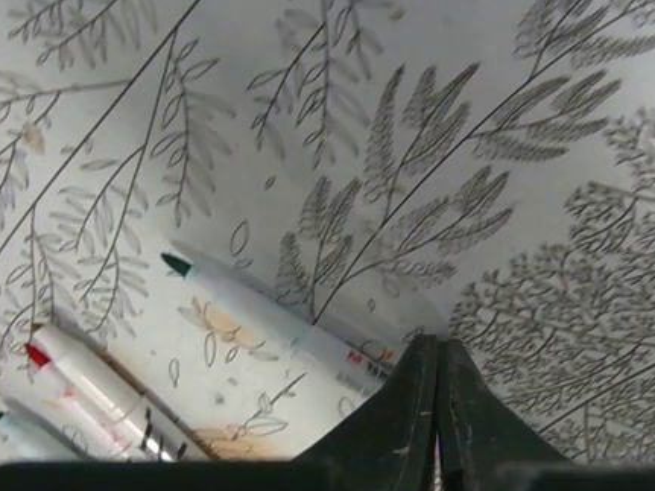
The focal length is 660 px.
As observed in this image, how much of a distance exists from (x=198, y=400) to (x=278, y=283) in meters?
0.04

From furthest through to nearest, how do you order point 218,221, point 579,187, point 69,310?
point 69,310 → point 218,221 → point 579,187

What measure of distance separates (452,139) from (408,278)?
0.03 metres

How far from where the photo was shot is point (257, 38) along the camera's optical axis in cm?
13.1

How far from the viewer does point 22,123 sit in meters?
0.15

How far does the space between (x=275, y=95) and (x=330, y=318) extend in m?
0.05

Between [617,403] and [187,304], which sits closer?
[617,403]

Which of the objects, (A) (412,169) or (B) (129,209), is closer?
(A) (412,169)

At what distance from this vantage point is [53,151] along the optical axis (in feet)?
0.51

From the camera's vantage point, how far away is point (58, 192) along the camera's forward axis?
0.16 m

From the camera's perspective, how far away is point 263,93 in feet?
0.44

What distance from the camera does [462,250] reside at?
13.7cm

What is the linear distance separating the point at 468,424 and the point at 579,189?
0.06 meters

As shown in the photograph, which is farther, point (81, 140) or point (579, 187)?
point (81, 140)

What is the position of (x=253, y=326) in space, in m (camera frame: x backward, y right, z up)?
(-0.161, -0.017, -0.019)

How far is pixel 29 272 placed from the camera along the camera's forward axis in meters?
0.17

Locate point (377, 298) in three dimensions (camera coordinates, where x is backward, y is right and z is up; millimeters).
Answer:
(-148, 12, -12)

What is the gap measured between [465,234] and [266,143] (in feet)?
0.15

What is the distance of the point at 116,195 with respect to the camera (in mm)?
156

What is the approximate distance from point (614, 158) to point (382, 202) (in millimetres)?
47

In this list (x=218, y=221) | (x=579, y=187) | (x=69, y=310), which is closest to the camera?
(x=579, y=187)

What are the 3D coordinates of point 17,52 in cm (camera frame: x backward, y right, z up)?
(-14.7, -6.2, 3.9)

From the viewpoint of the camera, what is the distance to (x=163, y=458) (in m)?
0.18
